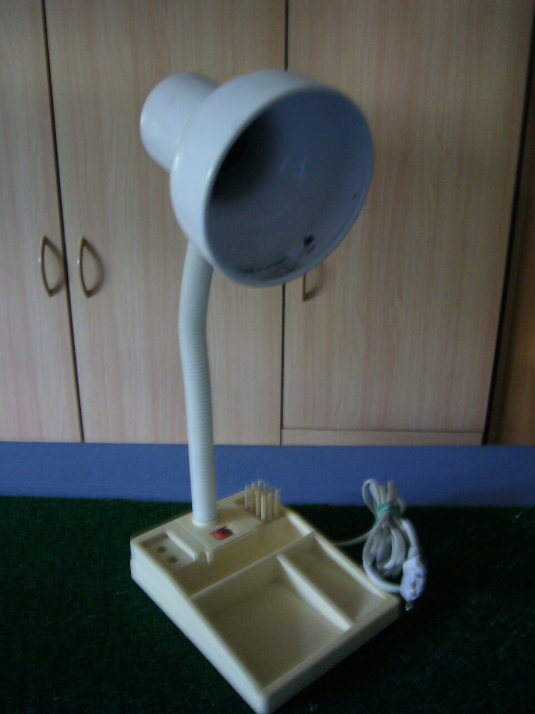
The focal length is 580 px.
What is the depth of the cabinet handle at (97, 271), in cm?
103.2
